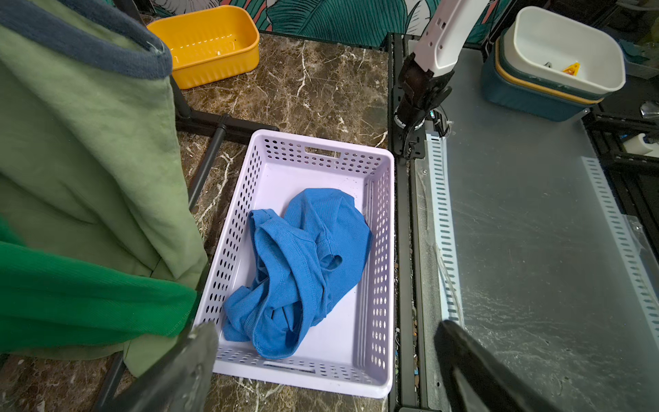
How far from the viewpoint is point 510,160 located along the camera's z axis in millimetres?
532

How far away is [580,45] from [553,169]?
0.297 metres

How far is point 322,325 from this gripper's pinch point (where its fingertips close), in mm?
310

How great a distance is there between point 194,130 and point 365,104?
0.397 m

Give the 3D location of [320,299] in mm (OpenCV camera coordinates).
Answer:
(-4, 137, 338)

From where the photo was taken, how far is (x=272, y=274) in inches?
12.69

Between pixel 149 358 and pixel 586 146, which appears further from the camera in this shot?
pixel 586 146

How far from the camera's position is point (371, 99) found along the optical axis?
1.904 feet

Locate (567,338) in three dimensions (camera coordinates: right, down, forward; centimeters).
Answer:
(41.4, 22.0, 39.1)

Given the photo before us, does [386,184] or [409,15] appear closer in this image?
[386,184]

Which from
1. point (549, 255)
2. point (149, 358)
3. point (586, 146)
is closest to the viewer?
point (149, 358)

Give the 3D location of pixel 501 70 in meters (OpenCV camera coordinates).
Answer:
(0.410, -0.279, 0.531)

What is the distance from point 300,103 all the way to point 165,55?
1.326 ft

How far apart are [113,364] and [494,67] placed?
2.919 ft

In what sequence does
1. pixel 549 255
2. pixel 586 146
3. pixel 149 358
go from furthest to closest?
pixel 586 146
pixel 549 255
pixel 149 358

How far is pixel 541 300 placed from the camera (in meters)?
0.413

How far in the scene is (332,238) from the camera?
1.229 ft

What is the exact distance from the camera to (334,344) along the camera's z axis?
36.3 centimetres

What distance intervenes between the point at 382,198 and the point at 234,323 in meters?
0.299

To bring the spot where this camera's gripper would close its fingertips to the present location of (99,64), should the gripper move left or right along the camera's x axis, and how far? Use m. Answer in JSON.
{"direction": "left", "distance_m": 0.150}

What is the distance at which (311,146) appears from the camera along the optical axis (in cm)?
41.8

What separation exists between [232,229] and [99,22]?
260 millimetres

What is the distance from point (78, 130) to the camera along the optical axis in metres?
0.164

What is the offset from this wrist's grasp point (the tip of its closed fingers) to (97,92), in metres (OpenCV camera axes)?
(-0.159, -0.121, 0.066)

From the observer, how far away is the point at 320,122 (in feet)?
1.774

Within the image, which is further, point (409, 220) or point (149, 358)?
point (409, 220)

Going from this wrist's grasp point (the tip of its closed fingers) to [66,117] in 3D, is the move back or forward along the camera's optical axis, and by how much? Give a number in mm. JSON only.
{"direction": "forward", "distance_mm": 62}
